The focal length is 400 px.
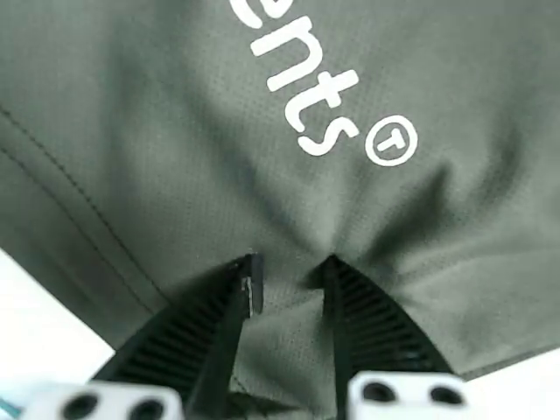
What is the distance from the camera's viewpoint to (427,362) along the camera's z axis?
84 millimetres

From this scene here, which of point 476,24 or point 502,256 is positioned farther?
point 502,256

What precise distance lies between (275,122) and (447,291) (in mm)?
76

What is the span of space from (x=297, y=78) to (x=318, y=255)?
0.164 feet

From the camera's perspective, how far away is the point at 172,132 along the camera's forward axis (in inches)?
3.88

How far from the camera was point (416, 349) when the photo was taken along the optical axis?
87 millimetres

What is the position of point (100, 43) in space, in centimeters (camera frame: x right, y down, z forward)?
(-3.8, -3.6, 8.9)

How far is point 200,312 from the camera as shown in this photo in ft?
0.326

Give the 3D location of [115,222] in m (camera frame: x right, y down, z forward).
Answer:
(-0.042, 0.005, 0.107)

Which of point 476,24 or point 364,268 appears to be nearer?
point 476,24

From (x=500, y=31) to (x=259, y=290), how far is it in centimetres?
8.9

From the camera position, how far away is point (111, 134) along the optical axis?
9.8 cm

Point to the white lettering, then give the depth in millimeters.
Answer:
(322, 90), 97 millimeters

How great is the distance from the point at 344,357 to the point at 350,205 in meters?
0.041

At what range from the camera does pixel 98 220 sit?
0.107m

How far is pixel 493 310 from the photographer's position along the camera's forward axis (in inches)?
4.94

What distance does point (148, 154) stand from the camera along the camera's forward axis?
0.329ft
